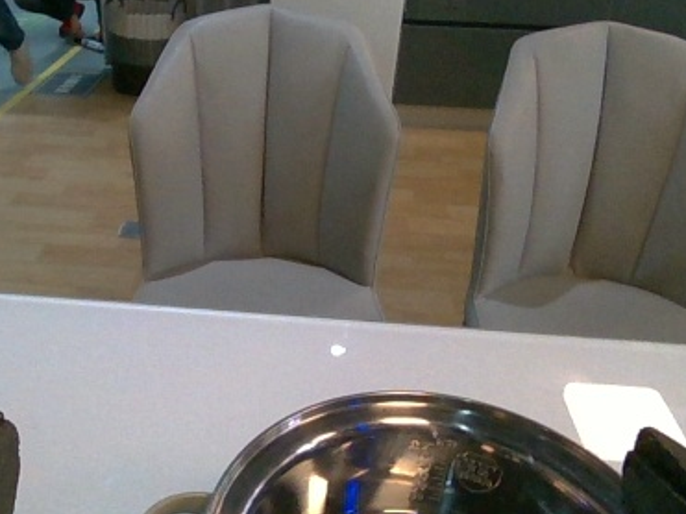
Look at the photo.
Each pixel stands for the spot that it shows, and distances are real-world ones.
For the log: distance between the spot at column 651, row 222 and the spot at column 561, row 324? 0.28 meters
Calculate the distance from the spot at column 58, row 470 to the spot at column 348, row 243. 0.90 meters
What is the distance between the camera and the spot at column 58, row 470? 0.57 meters
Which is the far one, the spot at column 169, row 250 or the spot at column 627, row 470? the spot at column 169, row 250
